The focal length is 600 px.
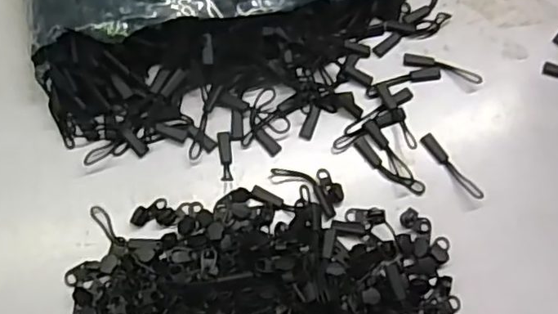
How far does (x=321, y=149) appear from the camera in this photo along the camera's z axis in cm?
44.2

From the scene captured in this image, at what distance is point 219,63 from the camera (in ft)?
1.46

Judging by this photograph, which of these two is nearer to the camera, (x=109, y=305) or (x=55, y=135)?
(x=109, y=305)

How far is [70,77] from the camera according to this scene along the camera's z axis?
42.5cm

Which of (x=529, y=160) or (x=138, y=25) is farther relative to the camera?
(x=529, y=160)

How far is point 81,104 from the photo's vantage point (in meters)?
0.43

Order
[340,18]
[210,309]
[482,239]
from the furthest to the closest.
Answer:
[340,18] > [482,239] > [210,309]

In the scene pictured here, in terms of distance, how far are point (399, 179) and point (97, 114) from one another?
8.71 inches

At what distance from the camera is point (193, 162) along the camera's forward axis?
431 mm

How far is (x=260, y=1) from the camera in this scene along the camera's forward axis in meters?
0.41

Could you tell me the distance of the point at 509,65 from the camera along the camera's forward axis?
1.545 ft

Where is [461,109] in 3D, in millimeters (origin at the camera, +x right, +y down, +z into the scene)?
(138, -36, 455)

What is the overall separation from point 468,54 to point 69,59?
302 millimetres

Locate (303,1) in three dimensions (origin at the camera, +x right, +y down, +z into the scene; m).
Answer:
(0.017, -0.108, 0.416)

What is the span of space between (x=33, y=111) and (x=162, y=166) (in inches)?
4.12

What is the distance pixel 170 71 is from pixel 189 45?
0.95 inches

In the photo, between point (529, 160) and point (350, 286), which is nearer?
point (350, 286)

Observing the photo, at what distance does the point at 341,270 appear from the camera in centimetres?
40.1

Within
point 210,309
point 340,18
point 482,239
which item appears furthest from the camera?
point 340,18

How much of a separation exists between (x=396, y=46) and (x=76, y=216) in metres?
0.27

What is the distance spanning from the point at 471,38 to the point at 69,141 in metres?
0.32

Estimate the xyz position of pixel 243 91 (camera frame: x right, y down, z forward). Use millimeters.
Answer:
(-27, -48, 445)

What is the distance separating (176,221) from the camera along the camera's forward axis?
1.358 ft
